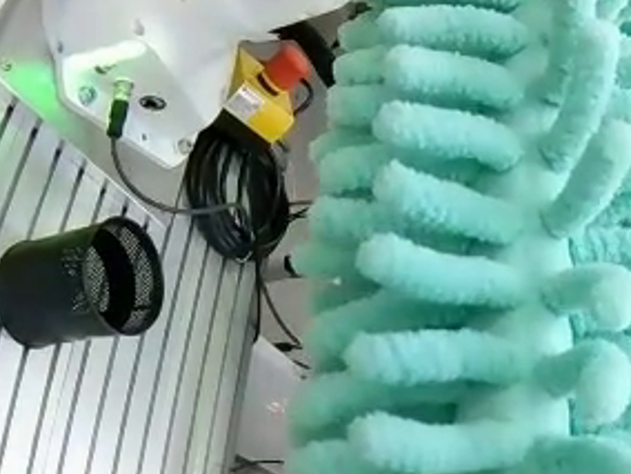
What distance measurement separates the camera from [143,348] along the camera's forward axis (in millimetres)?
697

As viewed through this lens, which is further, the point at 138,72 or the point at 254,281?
the point at 254,281

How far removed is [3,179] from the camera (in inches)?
22.81

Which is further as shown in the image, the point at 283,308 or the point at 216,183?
the point at 283,308

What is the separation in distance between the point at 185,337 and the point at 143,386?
3.14 inches

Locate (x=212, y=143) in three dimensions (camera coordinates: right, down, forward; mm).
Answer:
(-105, -95, 806)

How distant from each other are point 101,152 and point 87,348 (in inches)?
6.37

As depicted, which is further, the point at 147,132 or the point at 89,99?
the point at 147,132

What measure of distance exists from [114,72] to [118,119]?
0.038 metres

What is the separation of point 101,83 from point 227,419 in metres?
0.354

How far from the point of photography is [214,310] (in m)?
0.803

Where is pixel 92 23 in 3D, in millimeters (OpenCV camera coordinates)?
(-177, -169, 605)

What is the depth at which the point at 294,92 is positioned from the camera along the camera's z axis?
83.3cm

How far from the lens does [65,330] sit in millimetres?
551

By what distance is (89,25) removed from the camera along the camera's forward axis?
60.6 centimetres

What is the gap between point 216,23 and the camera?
59.1 centimetres

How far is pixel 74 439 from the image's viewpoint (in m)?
0.604
